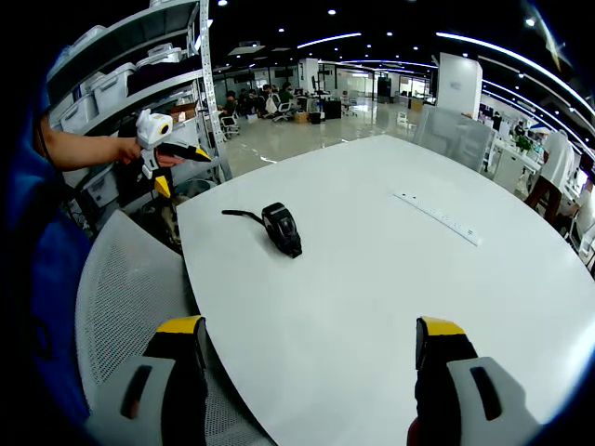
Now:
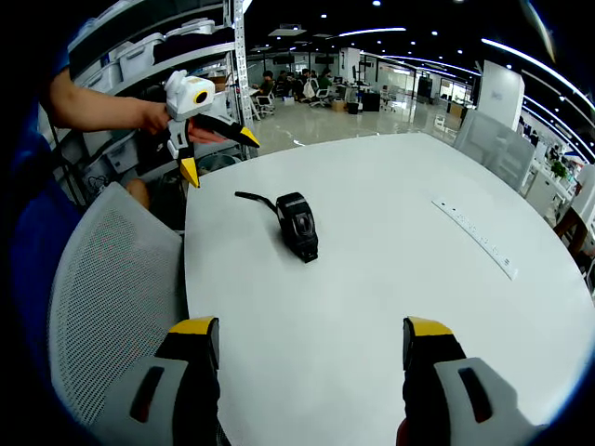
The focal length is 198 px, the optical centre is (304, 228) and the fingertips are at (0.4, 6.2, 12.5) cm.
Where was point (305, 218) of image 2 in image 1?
[288, 221]
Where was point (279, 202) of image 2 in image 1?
[265, 212]
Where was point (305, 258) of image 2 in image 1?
[292, 254]
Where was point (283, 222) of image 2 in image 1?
[269, 228]
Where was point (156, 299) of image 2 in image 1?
[170, 310]
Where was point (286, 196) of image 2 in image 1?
[270, 206]
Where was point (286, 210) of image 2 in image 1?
[272, 217]
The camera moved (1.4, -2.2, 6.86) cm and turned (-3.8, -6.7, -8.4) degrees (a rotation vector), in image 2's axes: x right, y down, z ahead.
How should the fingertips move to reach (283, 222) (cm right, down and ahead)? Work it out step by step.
Same point in image 1: (269, 228)
Lens distortion: small
Without the rotation = (269, 228) rotated by (3.8, 6.7, 8.4) degrees = (294, 212)
Parallax in x = 294 − 283 = 11 px
Pixels from centre = 294 − 304 = -10 px
Depth = (focal length × move right − pixels from centre × move ahead) / parallax = (198 × 1.4 − (-10) × 6.86) / 11 = (277.2 − (-68.6)) / 11 = 345.8 / 11 = 31.4 cm
Right of the camera ≈ -3.5 cm
Down from the camera ≈ -0.9 cm
From the fingertips = (right, down, depth) − fingertips = (-3.5, -0.9, 31.4) − (0.4, 6.2, 12.5) = (-3.9, -7.1, 18.9) cm
Between the fingers? no
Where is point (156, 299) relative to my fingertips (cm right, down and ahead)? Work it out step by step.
Same point in image 1: (170, 310)
Lens distortion: too large to triangulate
Estimated depth ≈ 23.4 cm
Right of the camera ≈ -23.6 cm
Down from the camera ≈ 11.4 cm
From the fingertips = (right, down, depth) − fingertips = (-23.6, 11.4, 23.4) − (0.4, 6.2, 12.5) = (-24.0, 5.2, 10.9) cm
Between the fingers? no
